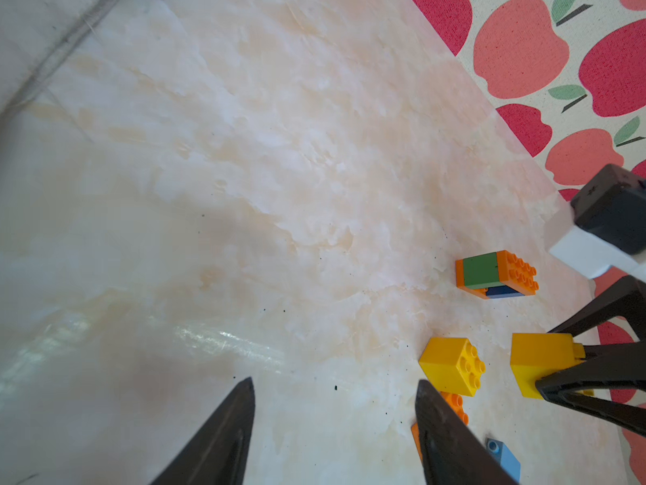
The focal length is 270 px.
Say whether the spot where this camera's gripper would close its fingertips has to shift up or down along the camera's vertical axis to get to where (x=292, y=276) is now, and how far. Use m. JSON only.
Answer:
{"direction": "up", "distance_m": 0.026}

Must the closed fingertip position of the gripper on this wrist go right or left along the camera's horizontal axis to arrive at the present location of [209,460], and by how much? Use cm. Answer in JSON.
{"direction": "left", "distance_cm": 3.1}

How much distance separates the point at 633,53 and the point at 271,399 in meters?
0.762

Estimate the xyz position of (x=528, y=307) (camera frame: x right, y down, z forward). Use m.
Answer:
(0.326, 0.097, 0.415)

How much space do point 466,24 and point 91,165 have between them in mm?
600

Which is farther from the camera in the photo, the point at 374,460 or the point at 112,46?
the point at 374,460

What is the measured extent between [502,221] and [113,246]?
500 millimetres

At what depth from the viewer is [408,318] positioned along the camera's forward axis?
10.06 inches

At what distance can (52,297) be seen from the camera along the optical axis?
5.05 inches

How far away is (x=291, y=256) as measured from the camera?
0.658ft

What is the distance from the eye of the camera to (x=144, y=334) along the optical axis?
0.470ft

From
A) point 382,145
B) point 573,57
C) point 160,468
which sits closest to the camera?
point 160,468

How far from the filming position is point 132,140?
0.524ft

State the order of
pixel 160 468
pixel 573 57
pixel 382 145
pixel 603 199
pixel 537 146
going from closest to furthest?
pixel 603 199 < pixel 160 468 < pixel 382 145 < pixel 573 57 < pixel 537 146

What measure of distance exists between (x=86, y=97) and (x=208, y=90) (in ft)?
0.224

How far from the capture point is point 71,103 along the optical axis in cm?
14.8

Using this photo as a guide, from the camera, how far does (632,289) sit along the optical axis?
0.146 m

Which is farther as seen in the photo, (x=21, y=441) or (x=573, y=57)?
(x=573, y=57)

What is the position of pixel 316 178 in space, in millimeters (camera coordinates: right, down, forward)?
(-5, -51, 230)

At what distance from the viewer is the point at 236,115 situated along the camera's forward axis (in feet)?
0.659

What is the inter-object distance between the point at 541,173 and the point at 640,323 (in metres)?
0.629

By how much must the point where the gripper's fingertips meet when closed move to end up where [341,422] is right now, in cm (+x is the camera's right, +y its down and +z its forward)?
(0.9, 7.0, 9.7)

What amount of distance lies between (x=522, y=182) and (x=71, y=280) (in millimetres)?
676

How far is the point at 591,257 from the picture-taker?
0.385 ft

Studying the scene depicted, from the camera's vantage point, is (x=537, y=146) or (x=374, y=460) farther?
(x=537, y=146)

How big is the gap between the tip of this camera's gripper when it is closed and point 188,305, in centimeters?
10.2

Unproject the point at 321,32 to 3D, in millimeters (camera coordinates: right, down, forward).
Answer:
(-1, -205, 279)
